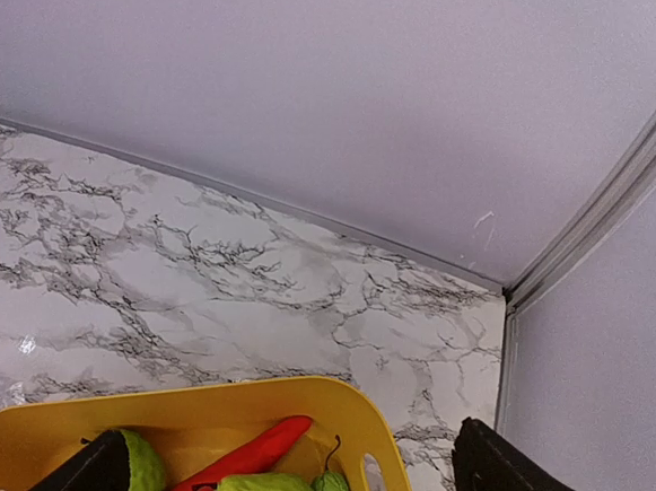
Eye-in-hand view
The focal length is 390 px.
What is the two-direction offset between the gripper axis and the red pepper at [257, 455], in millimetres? left by 22 mm; down by 184 mm
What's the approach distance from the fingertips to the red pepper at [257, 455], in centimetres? ~12.8 cm
